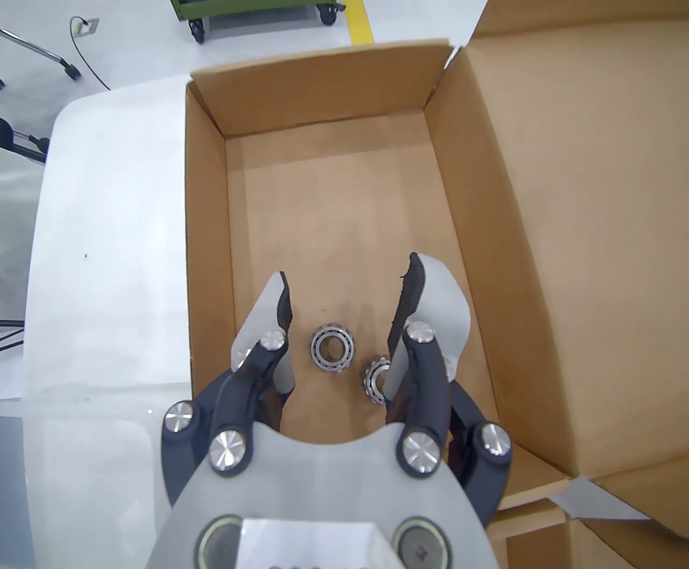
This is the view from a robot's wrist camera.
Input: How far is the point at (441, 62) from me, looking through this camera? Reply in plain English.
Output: Looking through the camera, the point at (441, 62) is about 0.201 metres away.
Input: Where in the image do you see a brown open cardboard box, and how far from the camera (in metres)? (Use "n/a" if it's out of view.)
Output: (334, 205), 0.231 metres
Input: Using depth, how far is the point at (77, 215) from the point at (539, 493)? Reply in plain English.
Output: Between the point at (77, 215) and the point at (539, 493), the distance is 0.426 metres.
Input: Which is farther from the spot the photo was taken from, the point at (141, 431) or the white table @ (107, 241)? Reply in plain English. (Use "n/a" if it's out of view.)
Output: Of the point at (141, 431) and the white table @ (107, 241), the camera is farther from the white table @ (107, 241).
